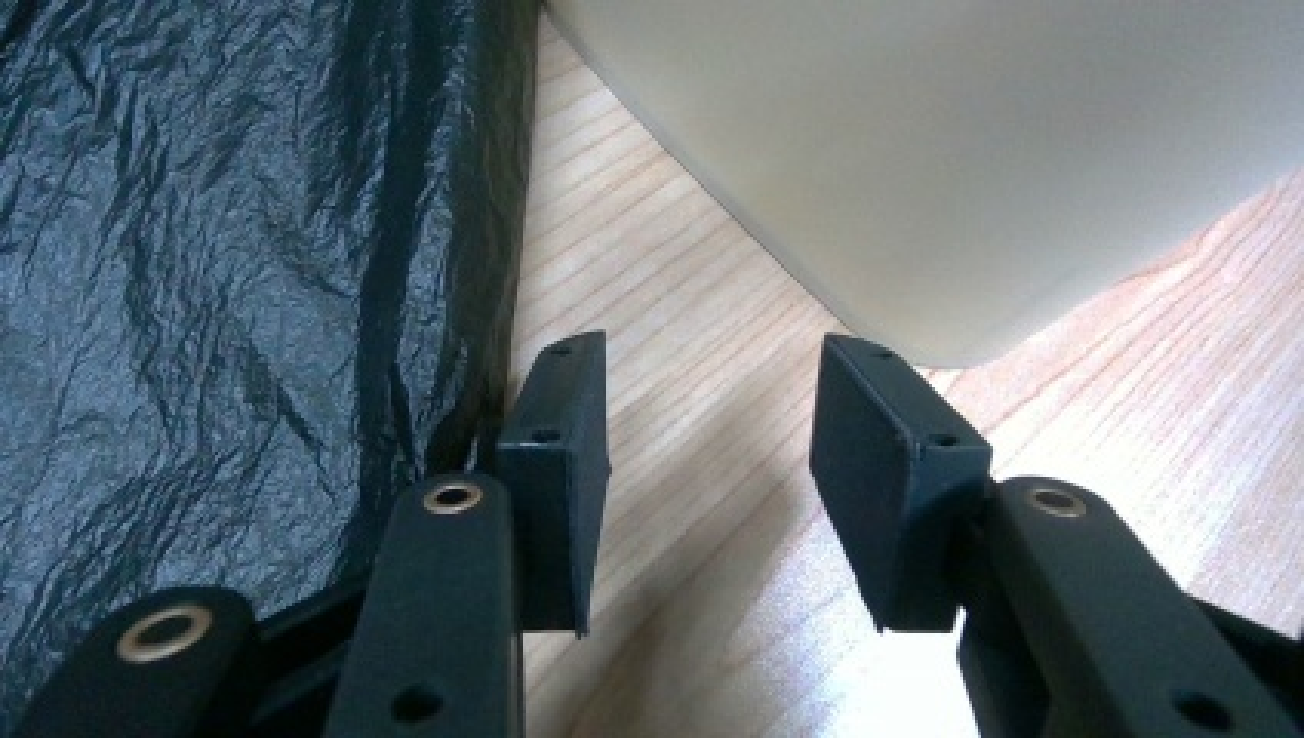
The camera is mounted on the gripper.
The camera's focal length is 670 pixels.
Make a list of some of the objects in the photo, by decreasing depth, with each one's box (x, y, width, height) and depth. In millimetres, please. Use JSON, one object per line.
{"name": "black plastic bag", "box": [0, 0, 538, 735], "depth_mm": 115}
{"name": "white plastic container", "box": [551, 0, 753, 366], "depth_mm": 96}

